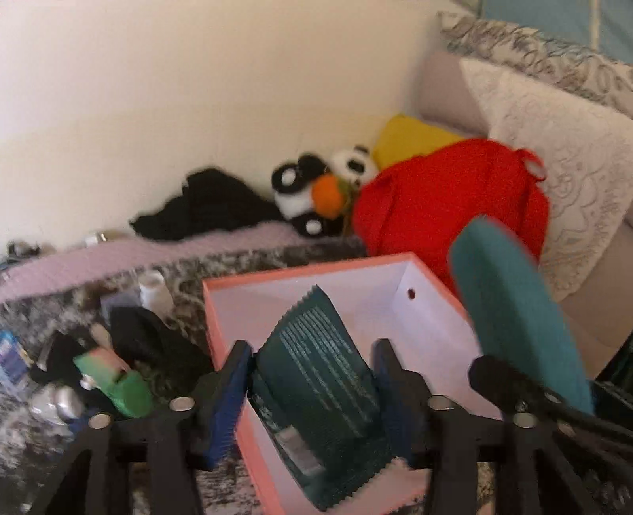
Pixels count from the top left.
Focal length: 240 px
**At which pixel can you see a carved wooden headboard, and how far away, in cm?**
not found

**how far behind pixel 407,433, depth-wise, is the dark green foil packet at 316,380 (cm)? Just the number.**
3.3

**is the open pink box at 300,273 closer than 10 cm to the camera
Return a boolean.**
false

